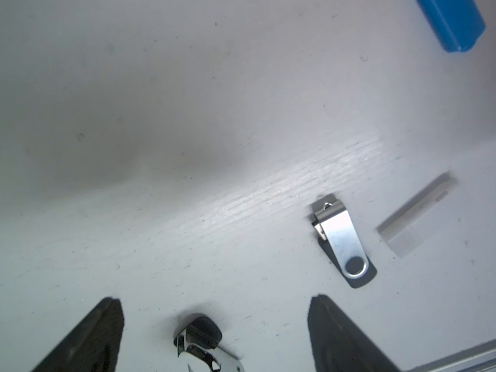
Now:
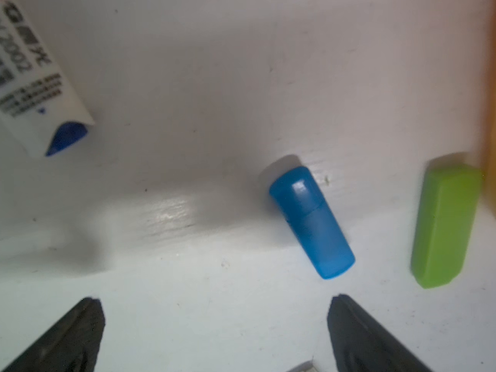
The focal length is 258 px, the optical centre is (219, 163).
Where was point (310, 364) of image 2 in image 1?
[447, 178]
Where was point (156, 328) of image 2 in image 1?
[306, 135]
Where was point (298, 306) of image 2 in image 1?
[431, 101]
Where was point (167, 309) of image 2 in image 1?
[315, 113]
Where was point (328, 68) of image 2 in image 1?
out of view
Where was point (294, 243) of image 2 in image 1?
[424, 25]
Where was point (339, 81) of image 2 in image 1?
out of view
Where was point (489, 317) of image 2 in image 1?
out of view
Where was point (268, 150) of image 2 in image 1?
out of view
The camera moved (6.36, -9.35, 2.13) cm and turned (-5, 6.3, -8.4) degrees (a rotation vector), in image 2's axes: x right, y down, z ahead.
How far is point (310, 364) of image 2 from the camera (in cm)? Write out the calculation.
Same point in image 1: (447, 178)
Lens distortion: small, but non-square pixels can throw off triangulation
Depth by eye ≈ 14.4 cm
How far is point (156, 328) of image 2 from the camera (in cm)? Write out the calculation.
Same point in image 1: (306, 135)
Lens distortion: small, but non-square pixels can throw off triangulation
Depth by eye ≈ 12.2 cm
